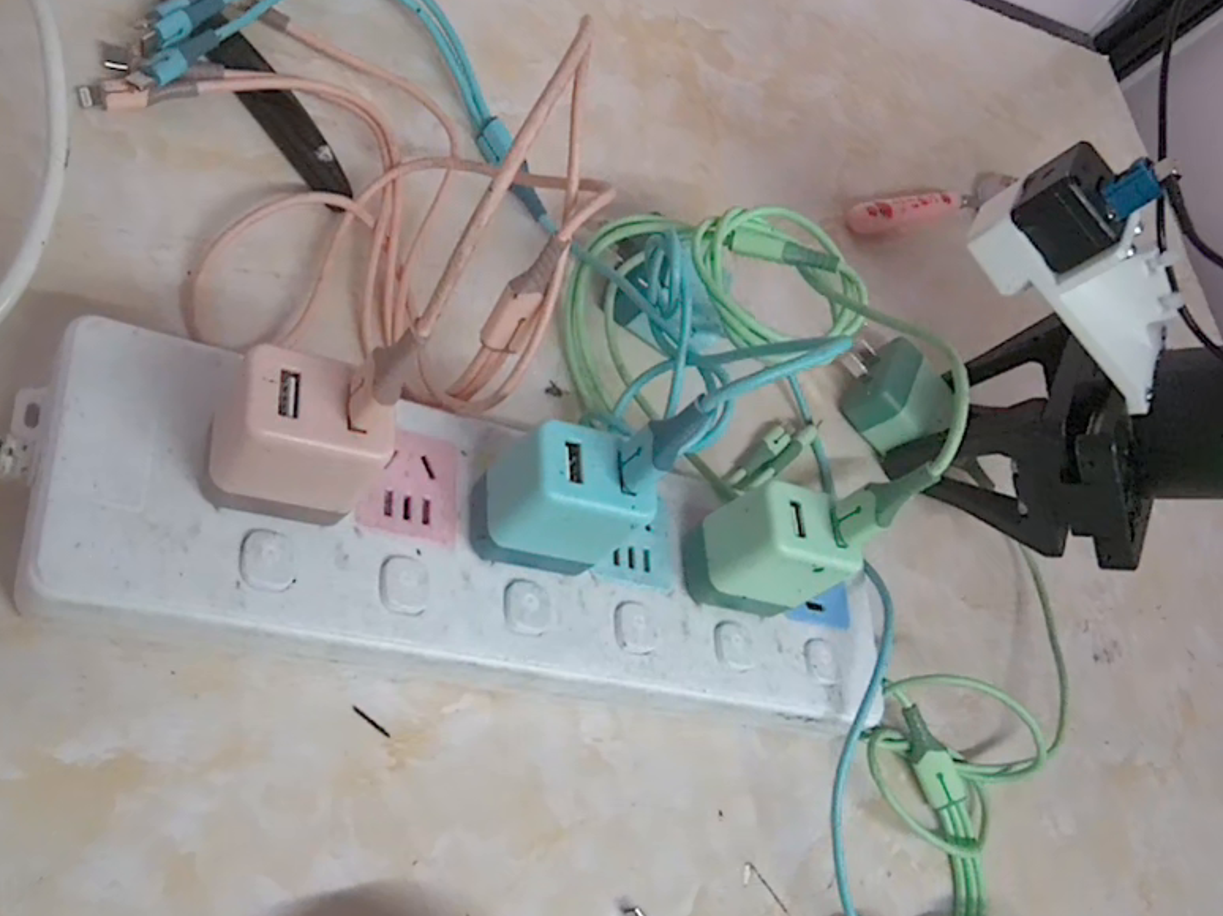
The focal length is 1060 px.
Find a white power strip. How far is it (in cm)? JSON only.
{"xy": [376, 589], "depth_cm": 31.0}
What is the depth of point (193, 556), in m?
0.28
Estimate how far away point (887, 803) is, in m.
0.43
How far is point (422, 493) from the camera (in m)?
0.33
